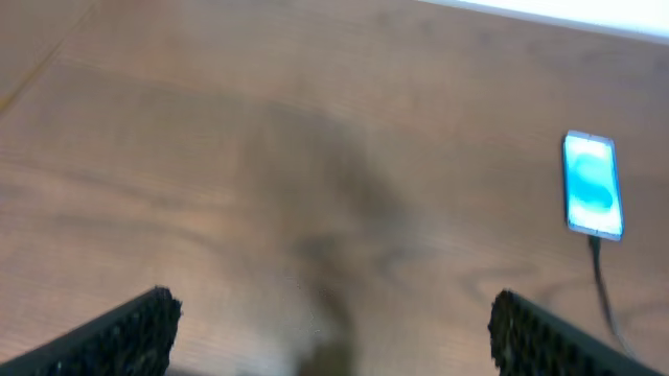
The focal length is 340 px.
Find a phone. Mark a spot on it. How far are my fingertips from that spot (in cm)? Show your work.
Where the fingertips would meet: at (333, 308), depth: about 9.5 cm
Phone: at (589, 149), depth: about 51.7 cm
Forward = object depth - fingertip depth = 51.7 - 9.5 = 42.2 cm
Right of the fingertips: about 38.9 cm
Down from the fingertips: about -9.3 cm
Total distance = sqrt(forward^2 + right^2 + down^2) = sqrt(42.2^2 + 38.9^2 + (-9.3)^2) = 58.1 cm
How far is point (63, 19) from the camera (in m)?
0.576
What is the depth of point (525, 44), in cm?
62.9
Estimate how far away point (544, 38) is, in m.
0.639
